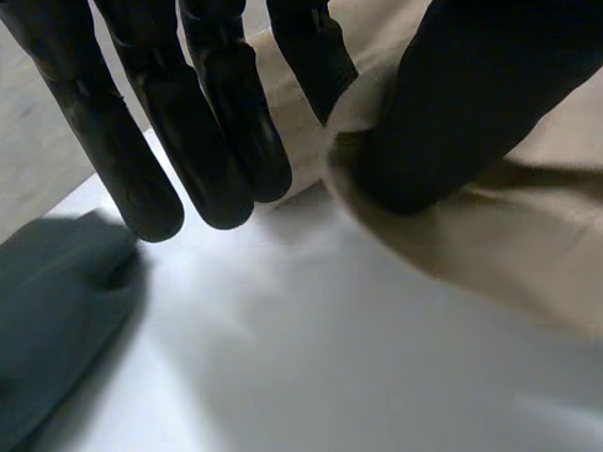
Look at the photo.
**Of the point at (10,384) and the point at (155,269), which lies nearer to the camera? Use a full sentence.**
Looking at the point at (10,384) and the point at (155,269), what sits nearer the lens is the point at (10,384).

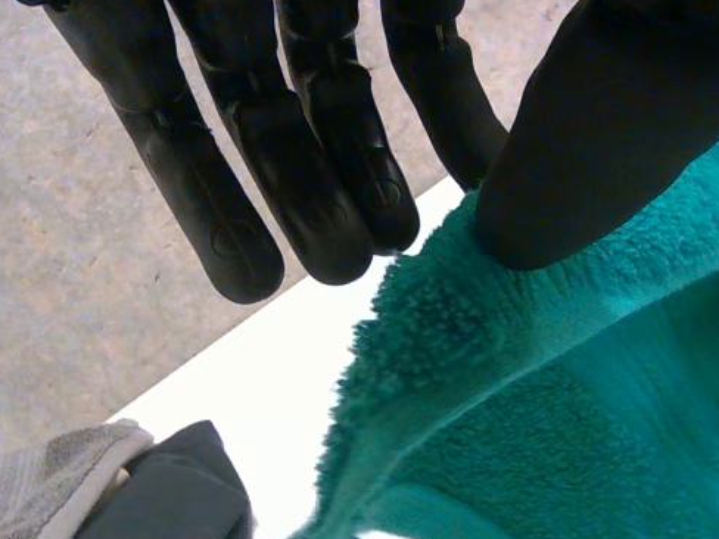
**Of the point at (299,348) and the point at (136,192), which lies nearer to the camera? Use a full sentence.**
Looking at the point at (299,348) and the point at (136,192), what sits nearer the lens is the point at (299,348).

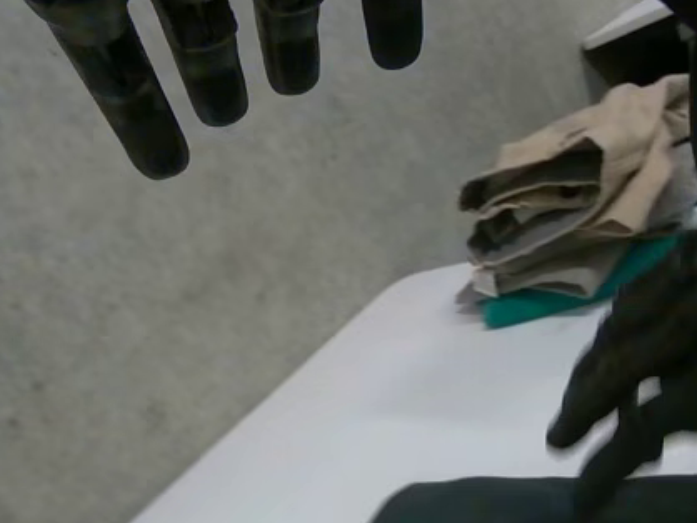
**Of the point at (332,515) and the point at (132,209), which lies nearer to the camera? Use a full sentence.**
Looking at the point at (332,515) and the point at (132,209), what sits nearer the lens is the point at (332,515).

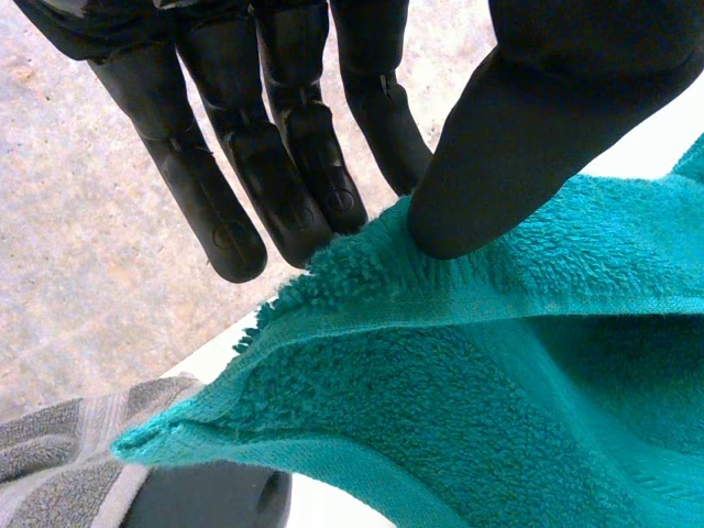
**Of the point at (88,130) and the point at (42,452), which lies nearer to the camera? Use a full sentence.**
Looking at the point at (88,130) and the point at (42,452), what sits nearer the lens is the point at (42,452).

